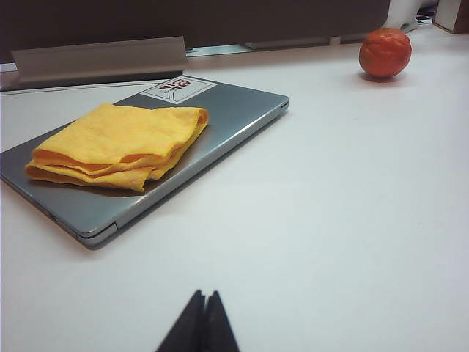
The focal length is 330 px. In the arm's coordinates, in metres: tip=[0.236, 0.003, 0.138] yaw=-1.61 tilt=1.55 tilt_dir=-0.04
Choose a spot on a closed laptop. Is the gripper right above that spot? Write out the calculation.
Closed laptop: at (235, 110)
Going straight down, the gripper lands: below the picture
Offset right in the picture ≈ -0.009 m
Offset up in the picture ≈ 0.370 m
Picture right, in the arm's axes = (cos(yaw), sin(yaw)) = (cos(-1.61), sin(-1.61)) = (-0.039, -0.999)
Picture up, in the arm's axes = (-sin(yaw), cos(yaw)) = (0.999, -0.039)
Move = offset right * picture right + offset up * picture up = -0.009 * (-0.039, -0.999) + 0.370 * (0.999, -0.039) = (0.370, -0.005) m
Target = tip + move = (0.236, 0.003) + (0.370, -0.005) = (0.606, -0.002) m
Length of the move = sqrt(0.370^2 + (-0.005)^2) = 0.370 m
Lined up (within 0.02 m)? 0.370 >= 0.02, so no
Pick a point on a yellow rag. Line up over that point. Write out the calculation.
Yellow rag: at (121, 144)
Going straight down, the gripper lands: below the picture
Offset right in the picture ≈ -0.123 m
Offset up in the picture ≈ 0.246 m
Picture right, in the arm's axes = (cos(yaw), sin(yaw)) = (cos(-1.61), sin(-1.61)) = (-0.039, -0.999)
Picture up, in the arm's axes = (-sin(yaw), cos(yaw)) = (0.999, -0.039)
Move = offset right * picture right + offset up * picture up = -0.123 * (-0.039, -0.999) + 0.246 * (0.999, -0.039) = (0.251, 0.113) m
Target = tip + move = (0.236, 0.003) + (0.251, 0.113) = (0.487, 0.116) m
Length of the move = sqrt(0.251^2 + 0.113^2) = 0.275 m
Lined up to begin with (within 0.02 m)? 0.275 >= 0.02, so no
